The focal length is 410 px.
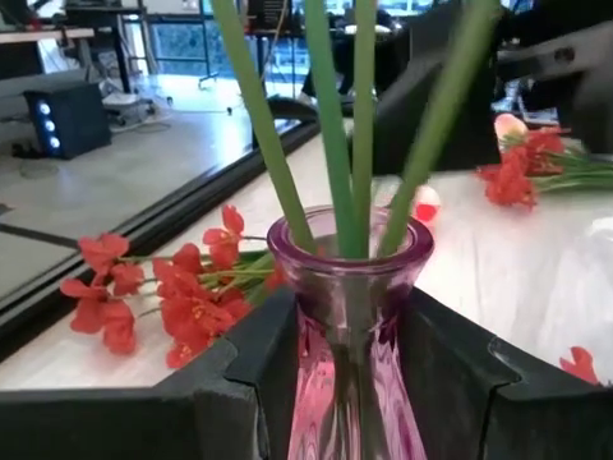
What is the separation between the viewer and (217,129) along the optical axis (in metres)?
3.545

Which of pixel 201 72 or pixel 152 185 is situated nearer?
pixel 152 185

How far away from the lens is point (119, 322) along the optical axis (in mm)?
208

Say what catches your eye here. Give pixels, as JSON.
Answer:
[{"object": "pink glass vase", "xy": [351, 318]}]

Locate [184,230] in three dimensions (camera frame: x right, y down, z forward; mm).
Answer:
(-97, 1, 331)

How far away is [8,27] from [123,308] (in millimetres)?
3457

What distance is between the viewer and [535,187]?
0.378 meters

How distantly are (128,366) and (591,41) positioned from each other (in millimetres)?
233

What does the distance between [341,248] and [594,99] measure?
0.106 metres

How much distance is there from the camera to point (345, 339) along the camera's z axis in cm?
8.9

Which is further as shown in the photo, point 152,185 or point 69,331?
point 152,185

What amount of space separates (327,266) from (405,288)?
1.8cm

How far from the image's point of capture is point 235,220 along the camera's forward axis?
0.221 m

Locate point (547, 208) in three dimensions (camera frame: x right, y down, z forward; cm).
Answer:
(21.6, -1.9, 36.8)

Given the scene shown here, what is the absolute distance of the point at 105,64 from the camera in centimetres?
372.0

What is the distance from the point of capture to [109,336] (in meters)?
0.206

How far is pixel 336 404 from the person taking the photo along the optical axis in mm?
92

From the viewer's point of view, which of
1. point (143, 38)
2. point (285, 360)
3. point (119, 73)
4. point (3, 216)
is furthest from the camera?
point (143, 38)
